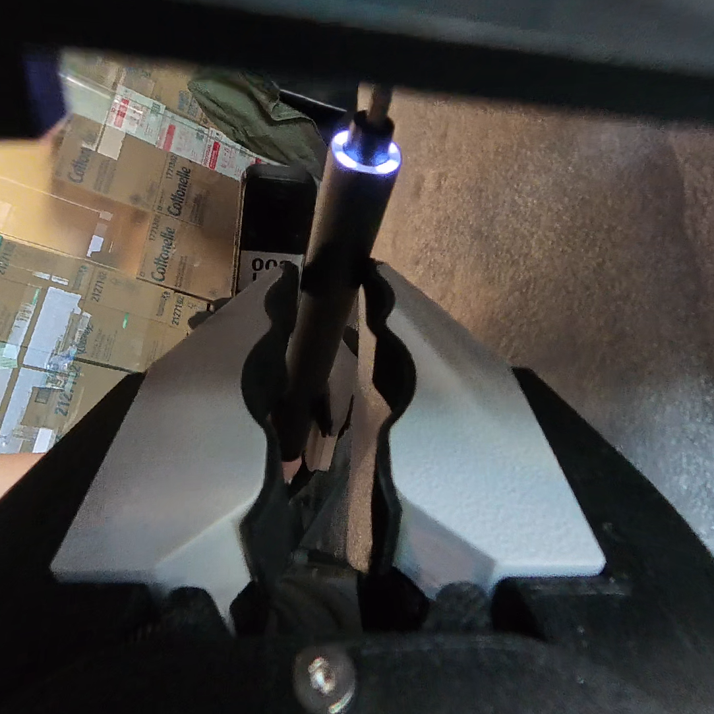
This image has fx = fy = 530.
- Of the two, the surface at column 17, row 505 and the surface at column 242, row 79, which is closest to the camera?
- the surface at column 17, row 505
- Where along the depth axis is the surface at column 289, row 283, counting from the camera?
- 12.6 cm
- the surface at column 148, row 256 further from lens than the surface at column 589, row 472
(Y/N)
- Y
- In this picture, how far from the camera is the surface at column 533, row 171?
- 14.2 cm
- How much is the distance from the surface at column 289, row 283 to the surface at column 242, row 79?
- 155.0 cm
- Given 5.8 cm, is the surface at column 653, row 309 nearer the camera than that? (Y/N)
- N
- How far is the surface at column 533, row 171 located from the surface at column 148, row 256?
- 241.8 cm
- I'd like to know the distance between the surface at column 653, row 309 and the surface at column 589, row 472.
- 4.7 cm
